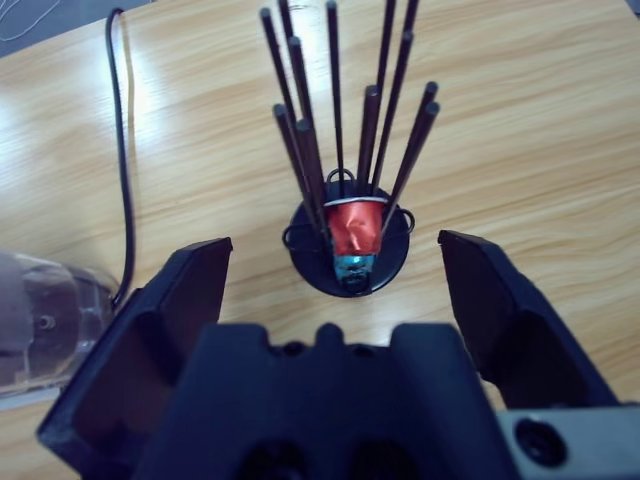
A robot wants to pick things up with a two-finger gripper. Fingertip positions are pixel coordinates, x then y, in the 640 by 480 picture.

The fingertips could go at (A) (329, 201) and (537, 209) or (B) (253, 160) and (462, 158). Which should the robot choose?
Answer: B

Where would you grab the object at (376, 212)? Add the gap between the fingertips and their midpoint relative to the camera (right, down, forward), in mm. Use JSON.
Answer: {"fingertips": [[259, 152], [456, 166]], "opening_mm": 76, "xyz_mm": [11, -36, 114]}

